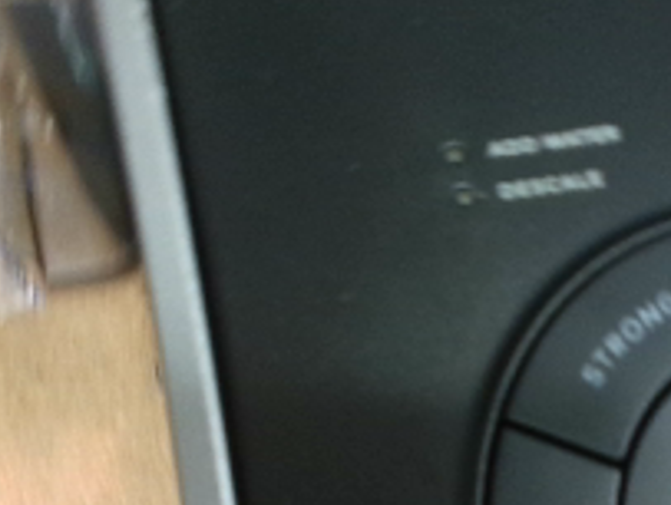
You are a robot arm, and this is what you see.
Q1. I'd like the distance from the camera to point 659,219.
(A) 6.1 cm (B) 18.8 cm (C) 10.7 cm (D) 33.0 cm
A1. (C) 10.7 cm

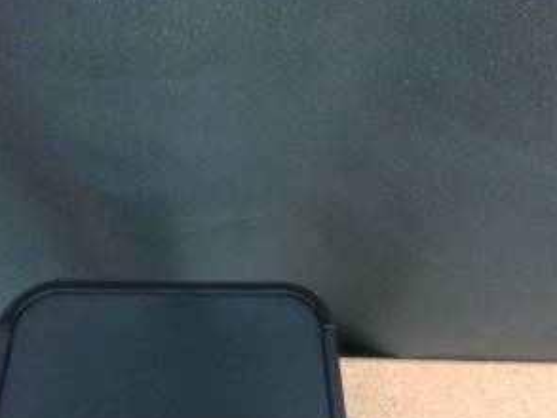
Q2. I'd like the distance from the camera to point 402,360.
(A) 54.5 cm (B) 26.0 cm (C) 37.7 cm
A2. (A) 54.5 cm

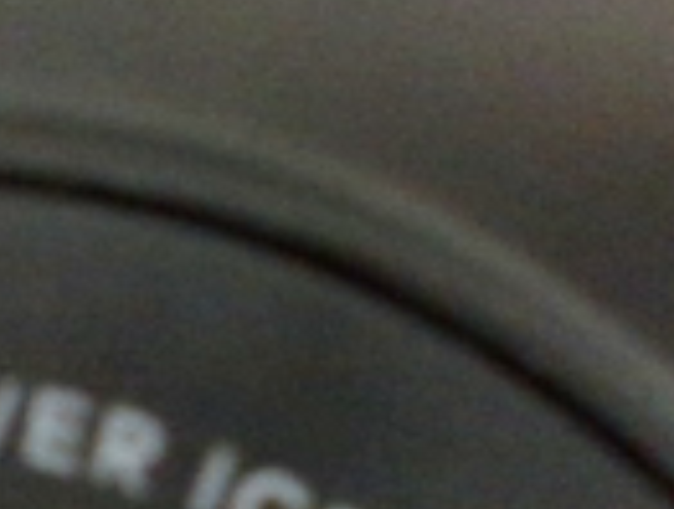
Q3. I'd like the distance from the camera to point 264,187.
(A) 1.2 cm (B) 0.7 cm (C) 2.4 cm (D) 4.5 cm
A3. (D) 4.5 cm

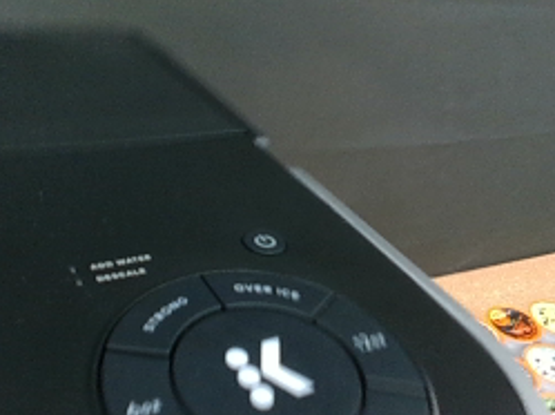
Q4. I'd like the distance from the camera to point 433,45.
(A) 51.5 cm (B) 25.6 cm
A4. (A) 51.5 cm

